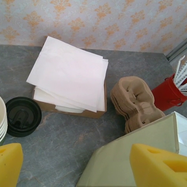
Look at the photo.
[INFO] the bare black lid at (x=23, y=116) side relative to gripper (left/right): left
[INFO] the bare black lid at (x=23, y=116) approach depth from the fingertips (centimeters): 23.8
